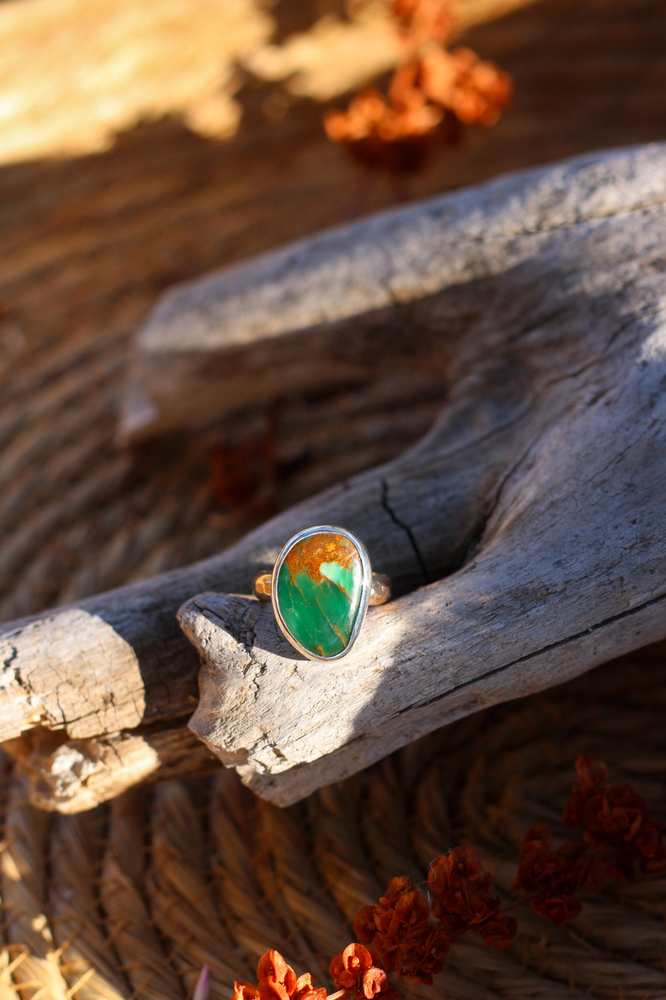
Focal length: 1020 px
<question>The surface at (176, 690) is how far from the silver bezel setting at (362, 595)?</question>
<answer>approx 0.030 metres</answer>
<question>The surface at (329, 839) is how far from the ring at (322, 590)?</question>
<answer>approx 0.046 metres</answer>
<question>The surface at (587, 710) is how far from the surface at (560, 280)?</question>
<answer>approx 0.075 metres</answer>
<question>What is the distance between the camera and the silver bezel setting?</question>
<answer>It's 0.133 metres away.</answer>
<question>Along the viewing direction, how far away is the ring at (322, 590)?</question>
<answer>I'd estimate 0.133 metres.</answer>
<question>What's the range from the camera to the surface at (176, 690)?</question>
<answer>Close to 0.142 metres.</answer>
